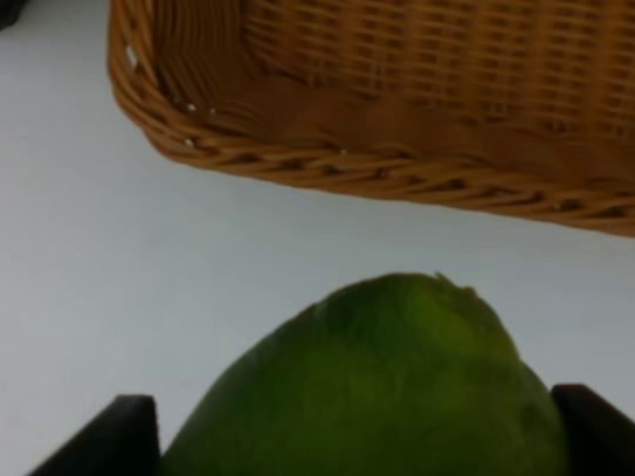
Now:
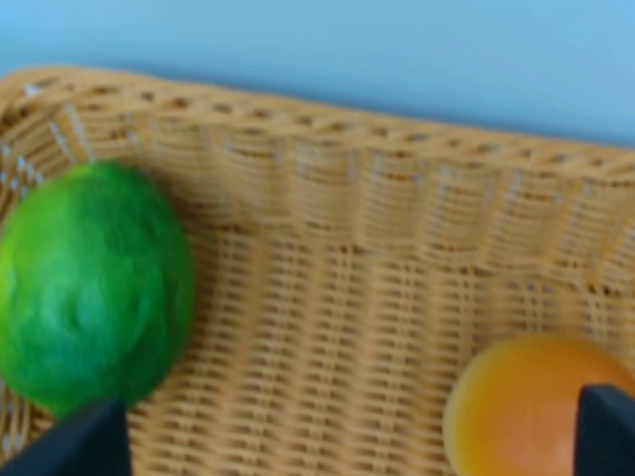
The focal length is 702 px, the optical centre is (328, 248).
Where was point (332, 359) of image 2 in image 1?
out of view
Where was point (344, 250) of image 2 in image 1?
out of view
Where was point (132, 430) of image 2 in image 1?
on the gripper
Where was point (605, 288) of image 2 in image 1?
out of view
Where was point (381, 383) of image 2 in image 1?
out of view
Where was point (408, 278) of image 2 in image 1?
out of view
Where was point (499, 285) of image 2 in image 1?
out of view
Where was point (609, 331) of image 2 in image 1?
out of view
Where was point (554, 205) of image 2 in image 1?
out of view
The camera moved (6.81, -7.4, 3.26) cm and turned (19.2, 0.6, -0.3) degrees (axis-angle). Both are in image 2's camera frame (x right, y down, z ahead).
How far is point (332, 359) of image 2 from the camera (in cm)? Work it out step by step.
Match in image 1: out of view, so can't triangulate
Depth ≈ 29.1 cm
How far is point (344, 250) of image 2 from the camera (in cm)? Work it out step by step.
Match in image 1: out of view, so can't triangulate
Depth ≈ 30.2 cm
